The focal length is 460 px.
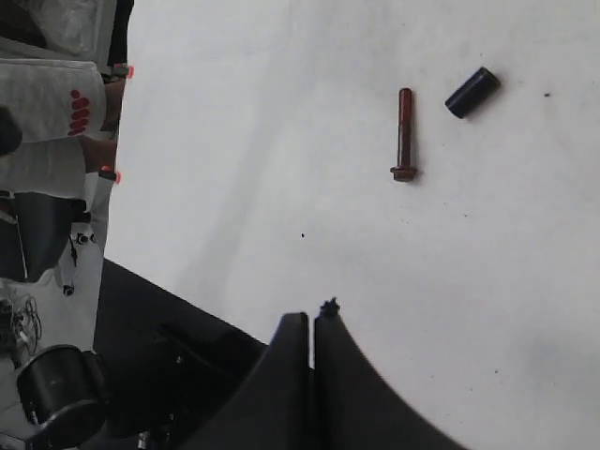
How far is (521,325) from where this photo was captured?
0.994ft

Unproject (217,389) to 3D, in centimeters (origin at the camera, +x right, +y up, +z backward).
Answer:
(-9.9, -20.7, -52.1)

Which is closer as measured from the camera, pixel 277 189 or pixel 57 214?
pixel 277 189

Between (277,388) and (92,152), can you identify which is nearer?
(277,388)

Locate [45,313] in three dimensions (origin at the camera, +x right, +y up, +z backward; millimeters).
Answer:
(-1830, -763, -3282)

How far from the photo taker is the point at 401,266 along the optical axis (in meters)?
0.370

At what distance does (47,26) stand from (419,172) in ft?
8.805

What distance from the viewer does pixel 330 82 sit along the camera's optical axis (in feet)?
1.441

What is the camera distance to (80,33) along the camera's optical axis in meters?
2.401

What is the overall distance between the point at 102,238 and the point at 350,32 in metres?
2.408

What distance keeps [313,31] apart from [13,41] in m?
2.426

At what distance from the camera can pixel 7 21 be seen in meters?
2.377

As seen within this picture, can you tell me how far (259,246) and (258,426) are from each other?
0.429 meters

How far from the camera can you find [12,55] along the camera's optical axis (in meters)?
2.293

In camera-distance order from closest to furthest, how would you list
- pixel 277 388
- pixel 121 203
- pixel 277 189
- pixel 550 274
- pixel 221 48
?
pixel 277 388 < pixel 550 274 < pixel 277 189 < pixel 221 48 < pixel 121 203

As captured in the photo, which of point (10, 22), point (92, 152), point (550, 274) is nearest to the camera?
point (550, 274)

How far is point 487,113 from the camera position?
329 mm

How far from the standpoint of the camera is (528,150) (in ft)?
1.008

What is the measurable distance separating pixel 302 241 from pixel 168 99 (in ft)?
1.114

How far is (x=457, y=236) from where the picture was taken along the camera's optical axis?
338 mm

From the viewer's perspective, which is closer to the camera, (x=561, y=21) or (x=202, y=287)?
(x=561, y=21)

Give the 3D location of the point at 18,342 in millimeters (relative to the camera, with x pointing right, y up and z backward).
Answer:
(-2250, -1077, -3650)

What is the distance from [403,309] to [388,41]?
0.224 metres
